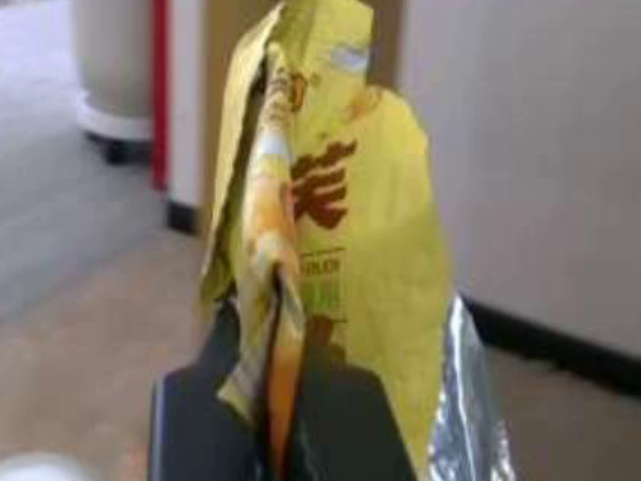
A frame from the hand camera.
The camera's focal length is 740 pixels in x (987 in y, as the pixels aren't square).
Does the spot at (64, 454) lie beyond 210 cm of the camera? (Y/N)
N
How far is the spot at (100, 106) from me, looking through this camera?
190 cm
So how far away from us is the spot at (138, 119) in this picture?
188 cm
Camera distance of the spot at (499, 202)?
127 cm
